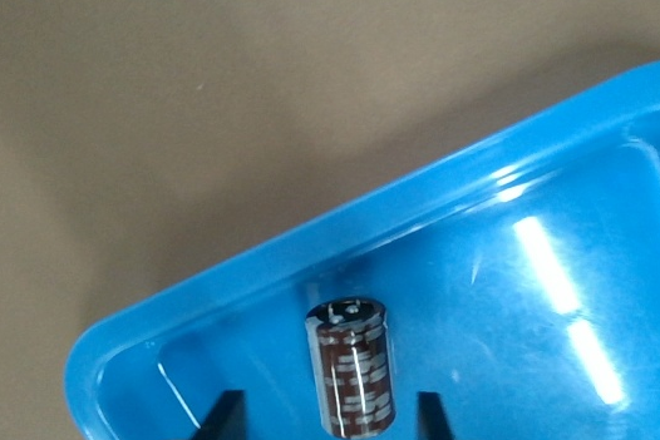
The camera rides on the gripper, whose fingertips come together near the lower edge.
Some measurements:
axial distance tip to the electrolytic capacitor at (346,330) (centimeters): 0.5
